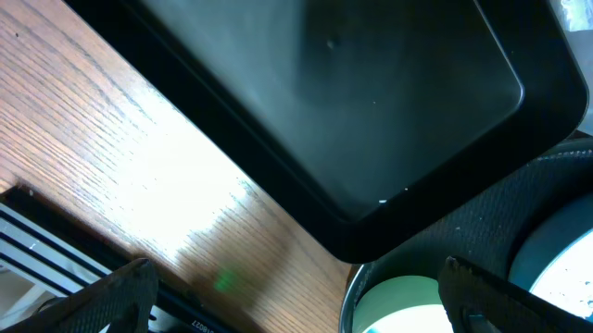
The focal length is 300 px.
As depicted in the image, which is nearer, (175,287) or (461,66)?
(461,66)

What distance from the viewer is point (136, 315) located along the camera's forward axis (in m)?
0.084

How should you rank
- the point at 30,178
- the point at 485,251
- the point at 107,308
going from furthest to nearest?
the point at 485,251 → the point at 30,178 → the point at 107,308

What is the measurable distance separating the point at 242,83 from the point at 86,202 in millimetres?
168

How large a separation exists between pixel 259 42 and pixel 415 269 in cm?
23.5

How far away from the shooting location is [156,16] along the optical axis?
0.190 m

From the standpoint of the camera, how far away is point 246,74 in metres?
0.206

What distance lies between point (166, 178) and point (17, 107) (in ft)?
0.374

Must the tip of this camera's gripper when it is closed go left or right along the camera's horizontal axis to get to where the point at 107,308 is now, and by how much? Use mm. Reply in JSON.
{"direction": "left", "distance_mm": 45}

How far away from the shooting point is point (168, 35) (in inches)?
7.69

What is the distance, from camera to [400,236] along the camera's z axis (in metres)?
0.221

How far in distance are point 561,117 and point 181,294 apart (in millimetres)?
335

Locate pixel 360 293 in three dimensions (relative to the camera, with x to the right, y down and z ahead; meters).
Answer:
(0.058, 0.119, 0.281)

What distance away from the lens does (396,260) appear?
0.271 m

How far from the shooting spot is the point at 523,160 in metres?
0.194

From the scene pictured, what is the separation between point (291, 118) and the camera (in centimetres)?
21.9

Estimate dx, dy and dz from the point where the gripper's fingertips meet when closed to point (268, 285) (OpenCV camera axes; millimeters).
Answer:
(-29, 79, 192)

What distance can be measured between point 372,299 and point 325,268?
0.048 metres

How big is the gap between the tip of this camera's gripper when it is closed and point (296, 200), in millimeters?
134

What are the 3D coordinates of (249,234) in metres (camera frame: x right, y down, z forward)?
(-0.043, 0.059, 0.263)

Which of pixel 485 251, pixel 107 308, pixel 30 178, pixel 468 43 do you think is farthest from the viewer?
pixel 485 251

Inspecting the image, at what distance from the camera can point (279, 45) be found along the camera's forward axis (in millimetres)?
199

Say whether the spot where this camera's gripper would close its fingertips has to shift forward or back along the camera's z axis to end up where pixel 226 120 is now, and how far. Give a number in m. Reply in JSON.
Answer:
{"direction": "forward", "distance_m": 0.116}

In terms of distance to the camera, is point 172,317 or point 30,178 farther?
point 172,317

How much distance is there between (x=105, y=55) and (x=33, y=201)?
0.143 metres

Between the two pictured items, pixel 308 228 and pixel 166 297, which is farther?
pixel 166 297

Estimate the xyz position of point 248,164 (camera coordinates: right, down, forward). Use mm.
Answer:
(-34, -2, 204)
